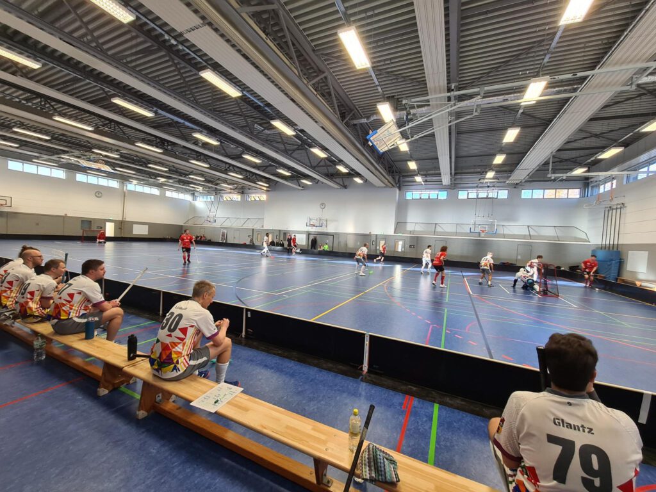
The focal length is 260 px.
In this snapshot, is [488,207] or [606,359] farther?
[488,207]

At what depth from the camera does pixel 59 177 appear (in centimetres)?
2784

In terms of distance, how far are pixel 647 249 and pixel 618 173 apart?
410cm

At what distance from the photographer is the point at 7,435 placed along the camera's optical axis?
252 centimetres

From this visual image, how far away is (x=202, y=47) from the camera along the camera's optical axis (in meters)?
7.22

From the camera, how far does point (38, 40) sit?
7629 mm

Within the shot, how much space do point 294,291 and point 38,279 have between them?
6.52 meters

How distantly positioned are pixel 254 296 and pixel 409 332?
4.93 meters

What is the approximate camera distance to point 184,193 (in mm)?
39812

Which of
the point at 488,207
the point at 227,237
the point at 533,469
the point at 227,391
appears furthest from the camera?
the point at 227,237

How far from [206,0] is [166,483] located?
26.1 ft

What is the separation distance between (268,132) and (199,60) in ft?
24.9

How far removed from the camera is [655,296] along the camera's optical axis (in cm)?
1110

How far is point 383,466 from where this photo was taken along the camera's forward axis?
1786 mm

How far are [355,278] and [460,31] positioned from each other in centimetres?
1017

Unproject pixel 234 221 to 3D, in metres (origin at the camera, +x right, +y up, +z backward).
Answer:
(-13.20, 3.47, -37.19)

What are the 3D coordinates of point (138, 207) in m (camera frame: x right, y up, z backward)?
(-24.59, 4.95, -34.34)

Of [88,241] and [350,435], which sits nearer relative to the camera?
[350,435]

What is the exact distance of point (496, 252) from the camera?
78.6 ft

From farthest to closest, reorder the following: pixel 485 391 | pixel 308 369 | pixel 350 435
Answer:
pixel 308 369 > pixel 485 391 > pixel 350 435

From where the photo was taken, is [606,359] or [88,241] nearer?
[606,359]

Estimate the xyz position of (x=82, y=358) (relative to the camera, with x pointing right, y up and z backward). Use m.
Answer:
(-3.73, -1.71, -4.03)

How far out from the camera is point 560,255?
2186cm
